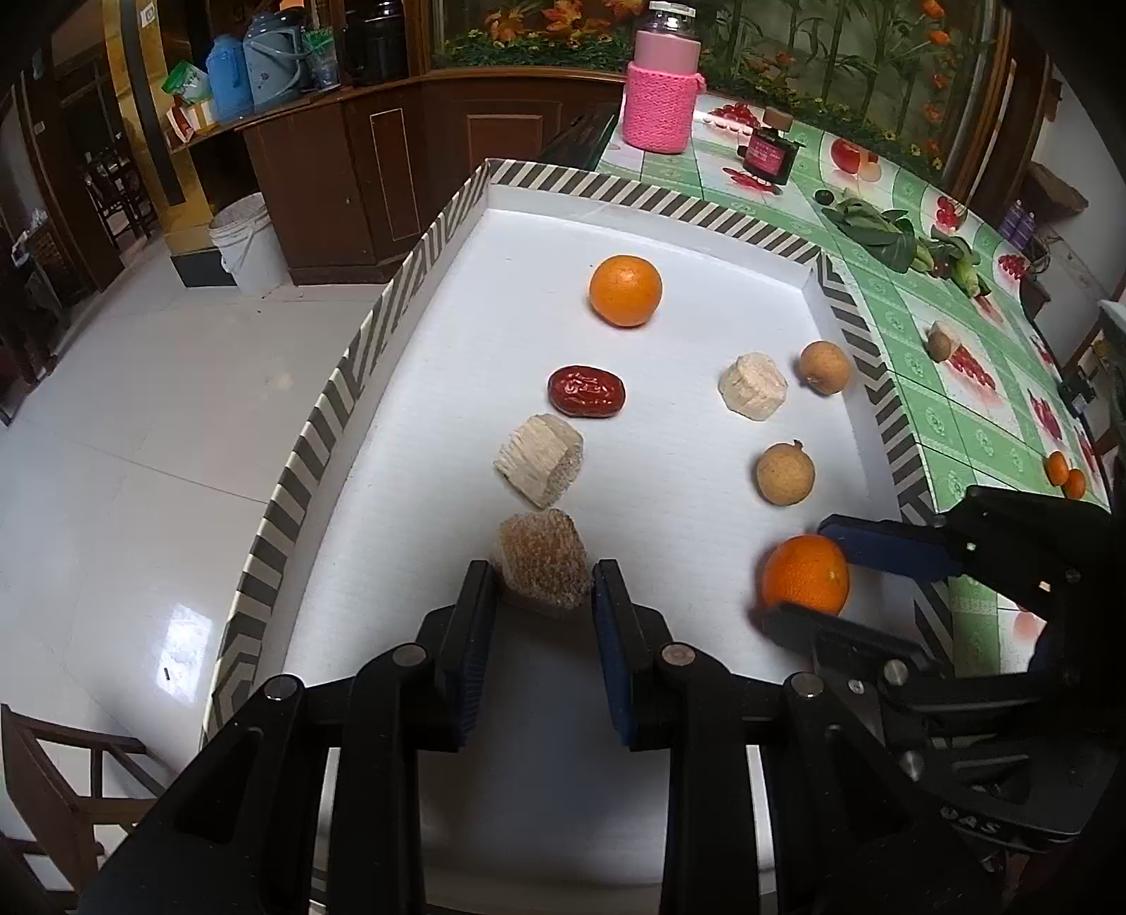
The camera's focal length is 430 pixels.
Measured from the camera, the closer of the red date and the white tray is the white tray.
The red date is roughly 1.9 centimetres across.
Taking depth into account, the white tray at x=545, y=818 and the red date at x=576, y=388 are 14.4 centimetres apart.
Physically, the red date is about 2.9 centimetres in length.
